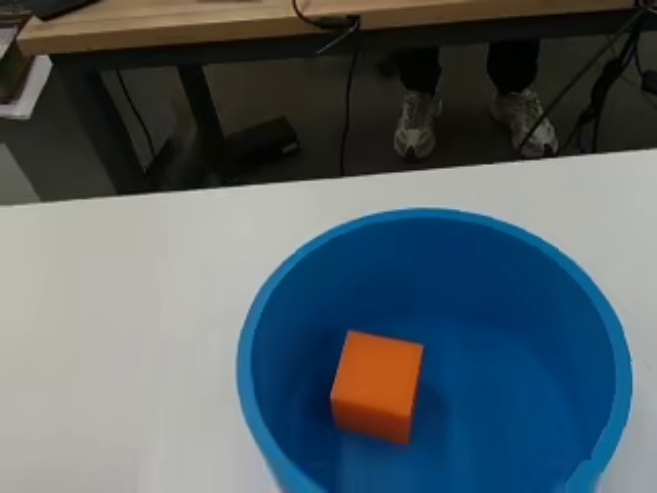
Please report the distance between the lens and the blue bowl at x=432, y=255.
33.9 centimetres

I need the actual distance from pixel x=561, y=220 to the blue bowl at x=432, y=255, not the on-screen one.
15.2 centimetres

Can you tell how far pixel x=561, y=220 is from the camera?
44.4 centimetres

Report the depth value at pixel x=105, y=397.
39.3 centimetres

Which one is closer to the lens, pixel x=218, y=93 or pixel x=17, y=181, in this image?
pixel x=17, y=181

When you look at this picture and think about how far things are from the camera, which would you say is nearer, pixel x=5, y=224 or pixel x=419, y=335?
pixel x=419, y=335

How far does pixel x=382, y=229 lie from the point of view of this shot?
32.5 centimetres

